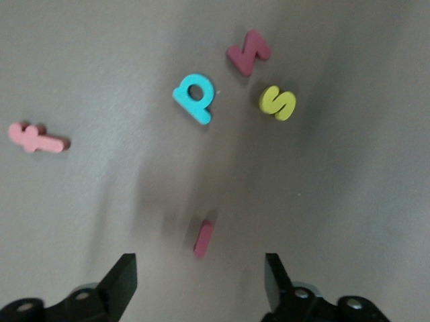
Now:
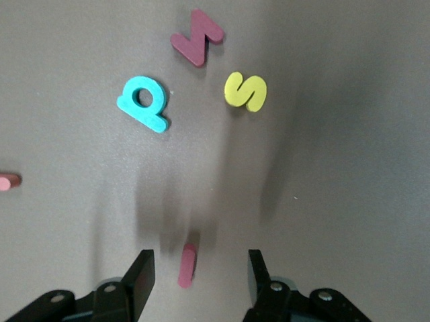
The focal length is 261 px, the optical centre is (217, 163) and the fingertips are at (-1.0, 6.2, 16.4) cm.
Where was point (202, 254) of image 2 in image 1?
[216, 231]
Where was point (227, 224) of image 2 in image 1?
[241, 208]
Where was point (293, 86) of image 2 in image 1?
[315, 106]
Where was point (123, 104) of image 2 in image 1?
[178, 95]
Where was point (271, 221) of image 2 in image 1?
[277, 210]
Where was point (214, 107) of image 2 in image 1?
[249, 111]
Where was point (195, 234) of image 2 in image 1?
[214, 212]
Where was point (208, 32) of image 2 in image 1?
[259, 50]
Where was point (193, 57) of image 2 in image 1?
[243, 67]
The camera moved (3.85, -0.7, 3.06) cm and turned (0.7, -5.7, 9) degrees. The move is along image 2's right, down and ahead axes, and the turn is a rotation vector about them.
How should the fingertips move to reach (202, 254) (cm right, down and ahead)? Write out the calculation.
In image 1: (216, 231)
Lens distortion: small
Without the rotation = (216, 231) rotated by (-0.7, 5.7, -9) degrees = (253, 232)
Parallax in x = 253 - 202 = 51 px
Pixels from centre = 253 - 217 = 36 px
Depth = (focal length × move right - pixels from centre × move ahead) / parallax = (261 × 3.85 - 36 × 3.06) / 51 = (1004.85 - 110.16) / 51 = 894.69 / 51 = 17.5 cm
Right of the camera = (x - centre x) × depth / focal length = (202 - 217) × 17.5 / 261 = -1.0 cm
Down from the camera = (y - centre y) × depth / focal length = (254 - 163) × 17.5 / 261 = 6.1 cm
Offset = (right, down, depth) - fingertips = (-1.0, 6.1, 17.5) - (-1.0, 6.2, 16.4) = (0.0, -0.1, 1.1) cm
Is that point where the fingertips would close? maybe
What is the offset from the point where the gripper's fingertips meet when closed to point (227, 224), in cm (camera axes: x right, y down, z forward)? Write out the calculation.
In image 1: (241, 208)
Lens distortion: small
Without the rotation = (241, 208) rotated by (-0.7, 5.7, -9) degrees = (275, 206)
Parallax in x = 275 - 227 = 48 px
Pixels from centre = 275 - 217 = 58 px
Depth = (focal length × move right - pixels from centre × move ahead) / parallax = (261 × 3.85 - 58 × 3.06) / 48 = (1004.85 - 177.48) / 48 = 827.37 / 48 = 17.2 cm
Right of the camera = (x - centre x) × depth / focal length = (227 - 217) × 17.2 / 261 = 0.7 cm
Down from the camera = (y - centre y) × depth / focal length = (224 - 163) × 17.2 / 261 = 4.0 cm
Offset = (right, down, depth) - fingertips = (0.7, 4.0, 17.2) - (-1.0, 6.2, 16.4) = (1.7, -2.2, 0.8) cm
Is that point where the fingertips would close? no
